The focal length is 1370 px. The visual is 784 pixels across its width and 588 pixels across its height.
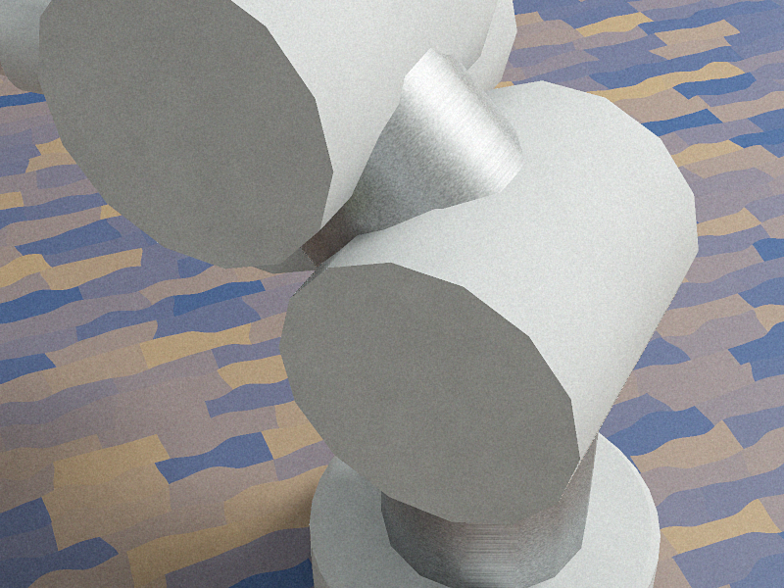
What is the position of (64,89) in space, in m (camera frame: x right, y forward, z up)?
(-0.106, 0.440, 0.066)

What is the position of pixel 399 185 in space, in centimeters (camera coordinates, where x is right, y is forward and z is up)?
(0.2, 43.5, 3.4)

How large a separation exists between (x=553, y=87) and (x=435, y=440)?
13.6cm

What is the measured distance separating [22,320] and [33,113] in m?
0.200

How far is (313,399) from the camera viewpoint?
1.552 ft

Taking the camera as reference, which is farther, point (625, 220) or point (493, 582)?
point (493, 582)

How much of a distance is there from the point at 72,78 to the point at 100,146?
0.025 metres

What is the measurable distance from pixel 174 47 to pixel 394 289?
9.8cm

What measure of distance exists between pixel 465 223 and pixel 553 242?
0.029m

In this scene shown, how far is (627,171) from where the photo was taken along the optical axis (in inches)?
18.46

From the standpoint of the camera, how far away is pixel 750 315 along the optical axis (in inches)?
27.84

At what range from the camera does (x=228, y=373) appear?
0.675 meters

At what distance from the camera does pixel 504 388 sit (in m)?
0.425

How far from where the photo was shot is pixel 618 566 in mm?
539

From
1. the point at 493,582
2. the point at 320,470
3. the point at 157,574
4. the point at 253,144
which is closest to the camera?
the point at 253,144

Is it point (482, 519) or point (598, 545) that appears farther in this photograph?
point (598, 545)

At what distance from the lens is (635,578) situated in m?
0.534

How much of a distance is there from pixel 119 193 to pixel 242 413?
0.217 metres

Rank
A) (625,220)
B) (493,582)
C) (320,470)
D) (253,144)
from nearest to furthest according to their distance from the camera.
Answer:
(253,144) → (625,220) → (493,582) → (320,470)

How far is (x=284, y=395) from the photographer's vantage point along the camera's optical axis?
66.3cm

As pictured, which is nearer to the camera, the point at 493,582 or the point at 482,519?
the point at 482,519

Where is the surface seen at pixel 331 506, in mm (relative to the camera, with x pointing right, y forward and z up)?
(-25, 563, -87)

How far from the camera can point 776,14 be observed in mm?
950
